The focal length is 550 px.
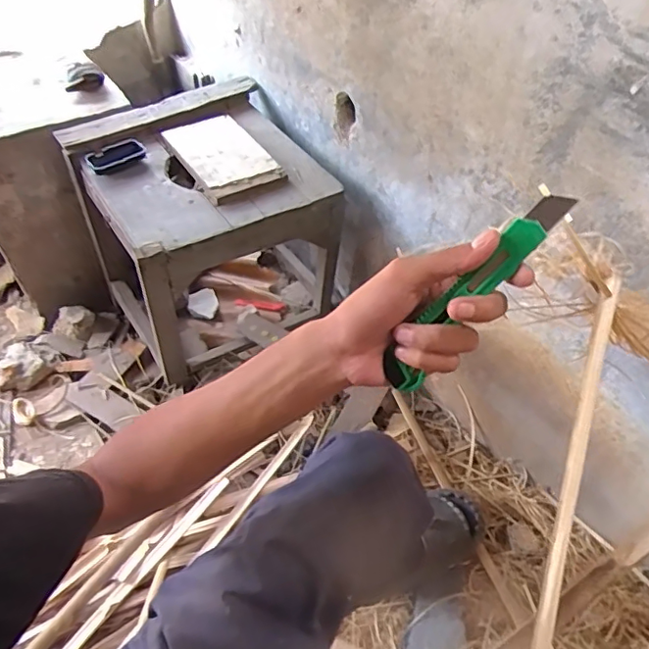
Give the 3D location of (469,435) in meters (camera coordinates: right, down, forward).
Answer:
(0.310, 0.239, 1.176)

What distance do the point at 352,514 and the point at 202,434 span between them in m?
0.178

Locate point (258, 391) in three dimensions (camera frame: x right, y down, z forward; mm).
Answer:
(-51, 52, 426)

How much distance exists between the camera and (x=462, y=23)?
0.761 m

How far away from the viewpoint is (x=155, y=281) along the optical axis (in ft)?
3.355

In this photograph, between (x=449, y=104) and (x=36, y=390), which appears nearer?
(x=449, y=104)

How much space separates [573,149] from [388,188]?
1.283ft

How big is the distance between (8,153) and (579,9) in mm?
1050

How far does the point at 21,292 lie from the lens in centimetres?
136.7

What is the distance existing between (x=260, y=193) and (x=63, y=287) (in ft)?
2.067

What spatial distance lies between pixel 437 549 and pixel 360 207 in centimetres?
66.9

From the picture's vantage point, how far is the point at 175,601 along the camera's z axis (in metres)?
0.542

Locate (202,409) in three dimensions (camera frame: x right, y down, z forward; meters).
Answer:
(-0.100, 0.069, 0.447)

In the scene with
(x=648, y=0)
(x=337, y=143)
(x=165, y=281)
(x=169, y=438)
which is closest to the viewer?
(x=169, y=438)

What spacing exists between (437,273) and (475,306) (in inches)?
1.30

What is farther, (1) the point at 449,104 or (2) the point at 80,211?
(2) the point at 80,211

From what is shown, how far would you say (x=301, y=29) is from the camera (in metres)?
1.055

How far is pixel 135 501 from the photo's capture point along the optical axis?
0.479 meters

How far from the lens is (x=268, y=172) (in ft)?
3.523

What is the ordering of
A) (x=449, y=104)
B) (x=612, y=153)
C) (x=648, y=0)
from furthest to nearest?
(x=449, y=104)
(x=612, y=153)
(x=648, y=0)

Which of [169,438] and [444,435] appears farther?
[444,435]

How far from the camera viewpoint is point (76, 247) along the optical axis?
4.244ft

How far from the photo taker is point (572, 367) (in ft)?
2.864
